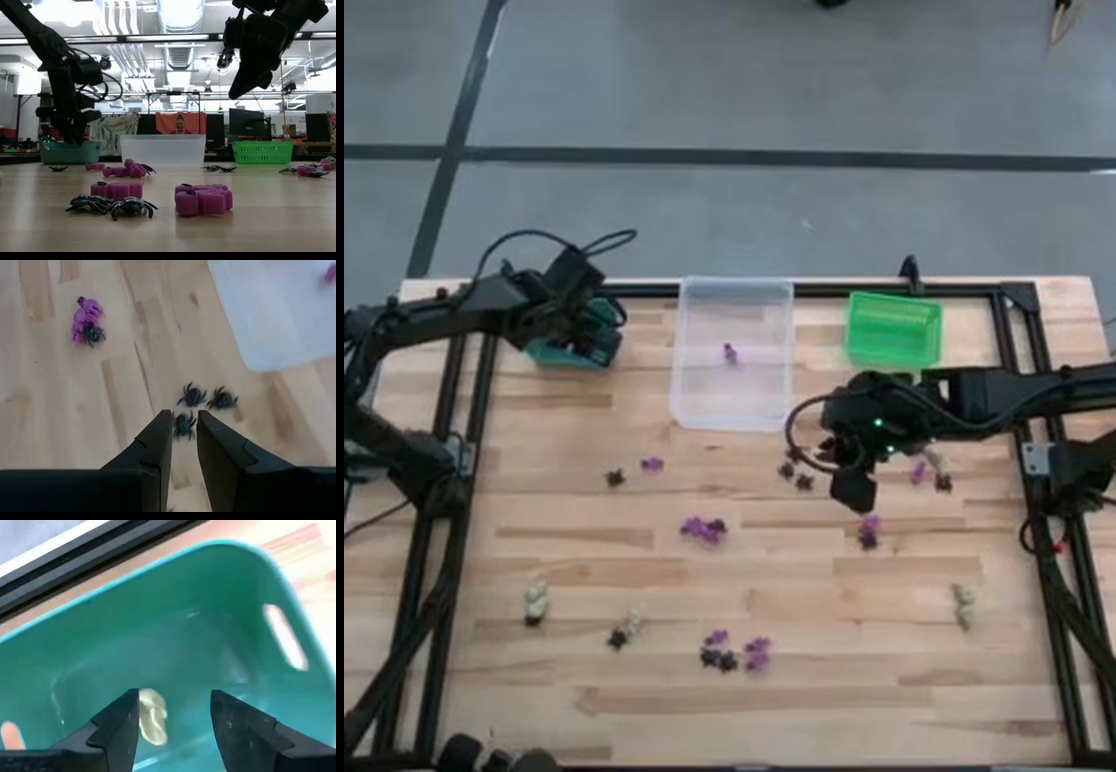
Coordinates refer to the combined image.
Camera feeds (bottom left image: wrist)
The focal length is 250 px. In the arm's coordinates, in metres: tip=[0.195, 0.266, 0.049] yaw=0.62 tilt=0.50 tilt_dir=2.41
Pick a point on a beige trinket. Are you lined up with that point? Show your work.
Beige trinket: at (151, 717)
Going straight down, the gripper lands at: (179, 697)
Gap right in the image ≈ -0.017 m
Gap up in the image ≈ -0.012 m
Image right, in the arm's axes = (cos(yaw), sin(yaw)) = (cos(0.62), sin(0.62)) = (0.814, 0.581)
Image up, in the arm's axes = (-sin(yaw), cos(yaw)) = (-0.581, 0.814)
Move = gap right × image right + gap up × image up = -0.017 × (0.814, 0.581) + (-0.012) × (-0.581, 0.814) = (-0.007, -0.020) m
Target = tip + move = (0.195, 0.266) + (-0.007, -0.020) = (0.188, 0.246) m
Length of the move = √((-0.007)² + (-0.020)²) = 0.021 m
Lined up (within 0.02 m)? 0.021 ≥ 0.02, so no
